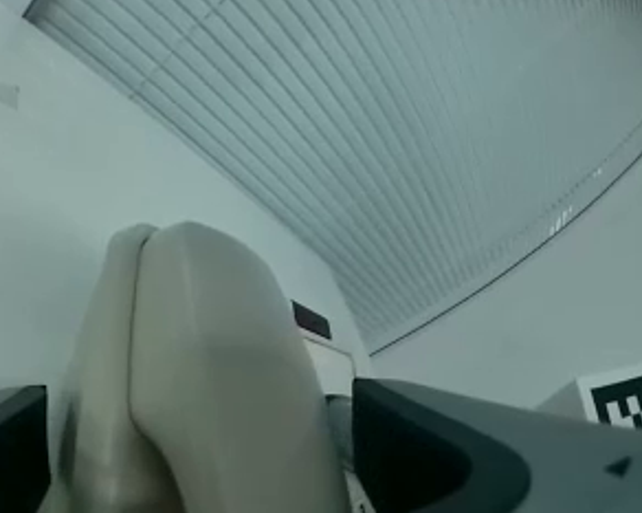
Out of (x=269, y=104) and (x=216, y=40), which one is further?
(x=269, y=104)

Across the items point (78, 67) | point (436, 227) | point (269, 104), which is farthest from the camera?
point (436, 227)

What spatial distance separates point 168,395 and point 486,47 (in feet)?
1.932

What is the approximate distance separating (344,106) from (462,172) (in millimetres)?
289

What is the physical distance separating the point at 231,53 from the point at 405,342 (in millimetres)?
864

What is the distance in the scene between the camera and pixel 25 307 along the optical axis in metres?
0.096

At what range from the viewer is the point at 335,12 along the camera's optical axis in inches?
13.64

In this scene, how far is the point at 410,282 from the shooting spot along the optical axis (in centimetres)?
80.3

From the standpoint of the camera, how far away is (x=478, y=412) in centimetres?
9.3

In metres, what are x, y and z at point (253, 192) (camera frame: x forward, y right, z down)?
(0.483, -0.097, -0.095)

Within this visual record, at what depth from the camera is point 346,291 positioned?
0.739m

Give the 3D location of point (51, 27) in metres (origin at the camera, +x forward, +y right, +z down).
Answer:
(0.225, -0.269, -0.249)

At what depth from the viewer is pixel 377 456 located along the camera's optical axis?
110 mm

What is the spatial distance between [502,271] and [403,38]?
2.284ft

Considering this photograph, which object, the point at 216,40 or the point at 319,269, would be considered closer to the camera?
the point at 216,40

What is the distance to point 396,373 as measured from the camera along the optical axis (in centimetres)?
95.2

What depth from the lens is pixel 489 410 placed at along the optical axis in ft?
0.307

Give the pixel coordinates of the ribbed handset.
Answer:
(203, 454)
